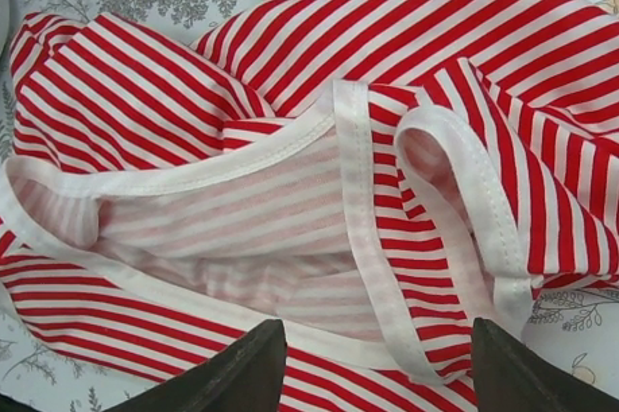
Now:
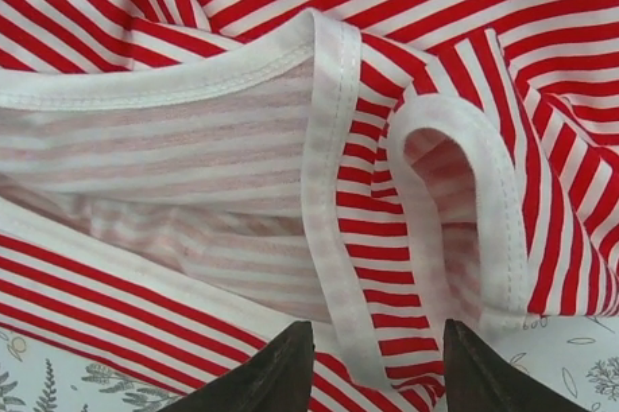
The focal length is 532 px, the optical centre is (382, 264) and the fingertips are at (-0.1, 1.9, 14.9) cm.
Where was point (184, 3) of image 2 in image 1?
[255, 102]
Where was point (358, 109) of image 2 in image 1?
[374, 141]
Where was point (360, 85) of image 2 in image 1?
[371, 121]
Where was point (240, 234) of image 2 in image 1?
[317, 277]
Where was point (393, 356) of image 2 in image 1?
[431, 342]
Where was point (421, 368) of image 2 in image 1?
[457, 350]
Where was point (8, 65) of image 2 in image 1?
[144, 167]
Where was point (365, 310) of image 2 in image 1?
[404, 306]
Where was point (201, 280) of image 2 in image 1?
[290, 321]
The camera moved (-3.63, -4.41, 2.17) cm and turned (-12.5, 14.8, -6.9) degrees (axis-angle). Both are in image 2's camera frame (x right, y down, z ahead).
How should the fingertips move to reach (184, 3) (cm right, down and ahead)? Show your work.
Match in image 1: (255, 102)
Lens distortion: small
With the camera's turn undone = (255, 102) rotated by (12.5, -14.8, 6.9) degrees = (106, -90)
Shift in y = -90 - 3 = -93 px
Pixels from centre = -90 - 264 = -354 px
Depth = (focal length * move down - pixels from centre * move ahead) / shift = (532 * (-4.41) - (-354) * 2.17) / (-93) = (-2346.12 - (-768.18)) / (-93) = -1577.94 / (-93) = 17.0 cm
Right of the camera ≈ -6.4 cm
Down from the camera ≈ -8.5 cm
Offset = (right, down, depth) - fingertips = (-6.4, -8.5, 17.0) - (-0.1, 1.9, 14.9) = (-6.3, -10.4, 2.1) cm
Between the fingers? no
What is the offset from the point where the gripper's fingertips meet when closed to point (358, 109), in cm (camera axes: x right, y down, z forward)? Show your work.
Match in image 1: (374, 141)
Lens distortion: small
With the camera's turn undone = (374, 141) rotated by (12.5, -14.8, 6.9) degrees = (251, -6)
Shift in y = -6 - 109 = -115 px
Pixels from centre = -6 - 264 = -270 px
Depth = (focal length * move down - pixels from centre * move ahead) / shift = (532 * (-4.41) - (-270) * 2.17) / (-115) = (-2346.12 - (-585.9)) / (-115) = -1760.22 / (-115) = 15.3 cm
Right of the camera = (x - centre x) * depth / focal length = (358 - 382) * 15.3 / 532 = -0.7 cm
Down from the camera = (y - centre y) * depth / focal length = (109 - 264) * 15.3 / 532 = -4.5 cm
Offset = (right, down, depth) - fingertips = (-0.7, -4.5, 15.3) - (-0.1, 1.9, 14.9) = (-0.6, -6.4, 0.4) cm
Between the fingers? no
